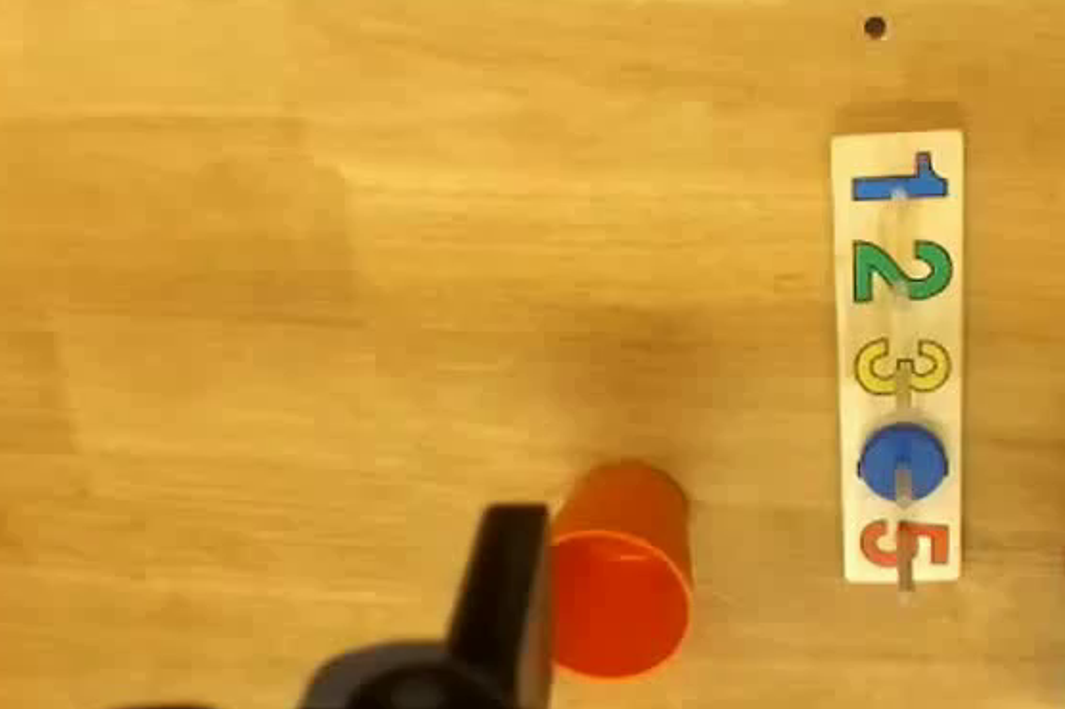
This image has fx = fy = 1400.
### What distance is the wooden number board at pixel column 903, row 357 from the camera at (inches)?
24.4 inches

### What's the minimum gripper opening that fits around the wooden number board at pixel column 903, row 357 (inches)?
2.3 inches

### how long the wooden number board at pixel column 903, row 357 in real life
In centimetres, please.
21.2 centimetres

